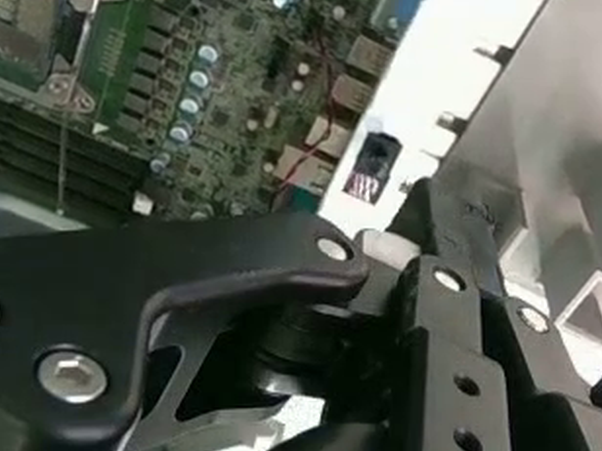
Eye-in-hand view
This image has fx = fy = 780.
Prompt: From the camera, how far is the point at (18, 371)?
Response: Around 7.4 centimeters

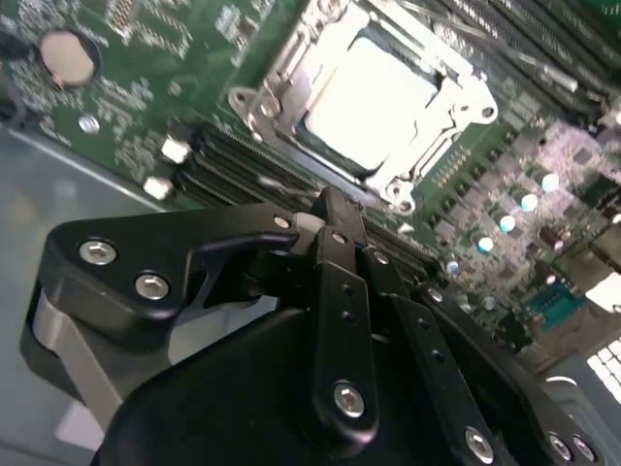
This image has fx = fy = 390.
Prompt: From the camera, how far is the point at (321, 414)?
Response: Around 6.0 centimeters

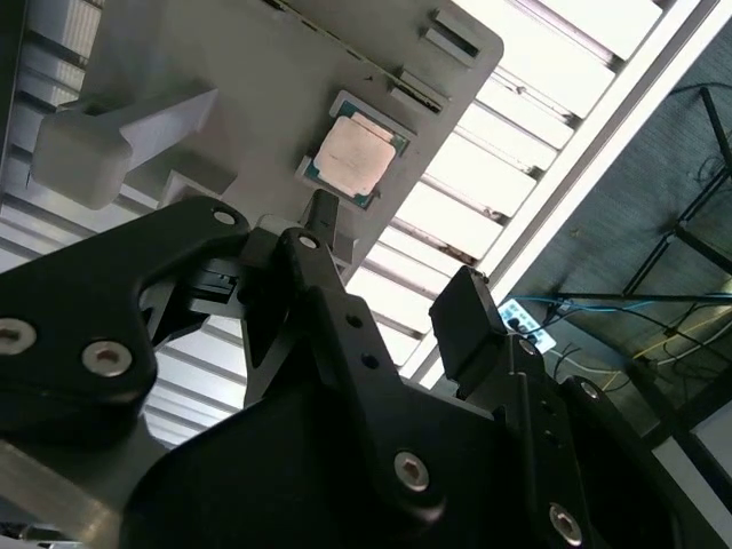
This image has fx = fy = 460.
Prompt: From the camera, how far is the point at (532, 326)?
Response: Around 135.0 centimeters

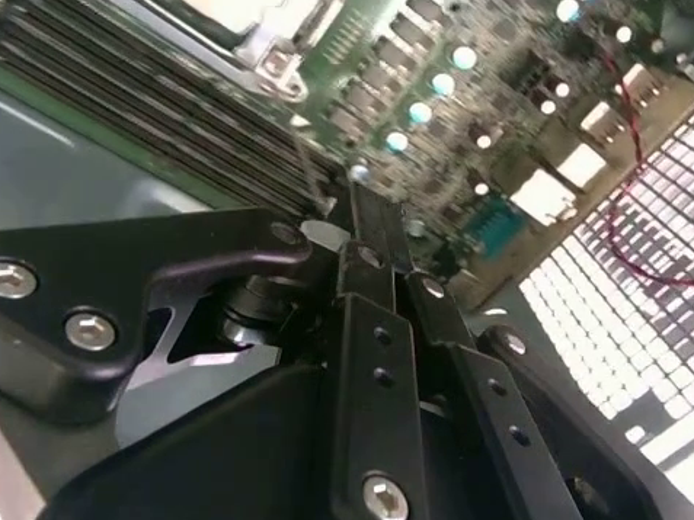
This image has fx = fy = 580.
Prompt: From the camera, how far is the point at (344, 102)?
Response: Around 23.3 centimeters

